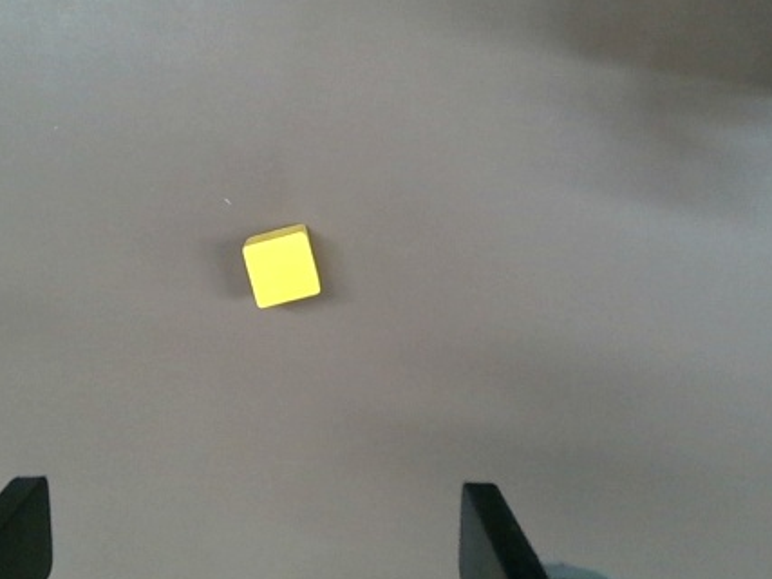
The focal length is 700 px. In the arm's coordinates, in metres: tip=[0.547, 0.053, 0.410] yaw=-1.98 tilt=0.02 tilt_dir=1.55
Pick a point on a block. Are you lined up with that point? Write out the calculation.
Block: at (281, 268)
Going straight down, the gripper lands at: (299, 264)
Gap right in the image ≈ -0.014 m
Gap up in the image ≈ -0.004 m
Image right, in the arm's axes = (cos(yaw), sin(yaw)) = (cos(-1.98), sin(-1.98)) = (-0.398, -0.917)
Image up, in the arm's axes = (-sin(yaw), cos(yaw)) = (0.917, -0.398)
Move = gap right × image right + gap up × image up = -0.014 × (-0.398, -0.917) + (-0.004) × (0.917, -0.398) = (0.002, 0.014) m
New position = tip + move = (0.547, 0.053) + (0.002, 0.014) = (0.549, 0.067) m
Distance to move = √(0.002² + 0.014²) = 0.014 m
Lined up (within 0.02 m)? 0.014 < 0.02, so yes
